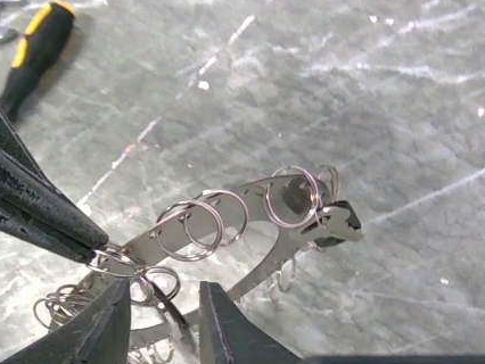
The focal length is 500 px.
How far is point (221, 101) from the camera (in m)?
0.345
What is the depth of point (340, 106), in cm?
32.3
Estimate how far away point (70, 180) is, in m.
0.363
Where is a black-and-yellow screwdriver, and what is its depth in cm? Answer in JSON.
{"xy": [42, 40], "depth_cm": 36.6}
